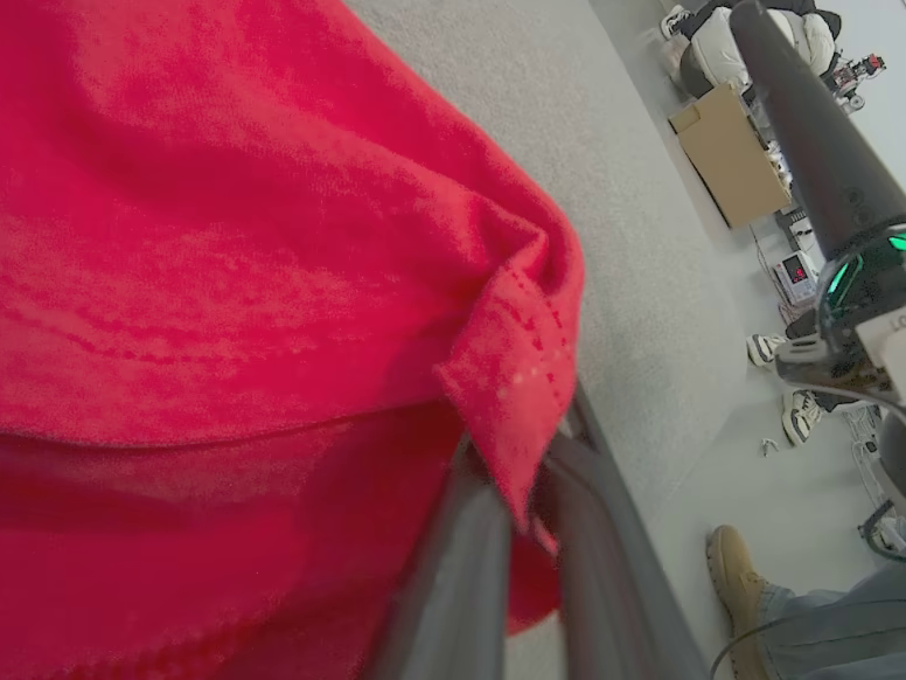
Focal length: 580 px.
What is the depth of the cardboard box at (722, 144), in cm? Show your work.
Actual size ≈ 61.3 cm
Opposite edges: (698, 100), (762, 217)
Size in pixels = sqrt((762 - 698)^2 + (217 - 100)^2) = 133 px
Depth = focal length * actual size / size in pixels = 580 * 61.3 / 133 = 267.3 cm
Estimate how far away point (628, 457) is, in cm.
25.4
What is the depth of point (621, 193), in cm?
34.0
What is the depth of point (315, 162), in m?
0.12
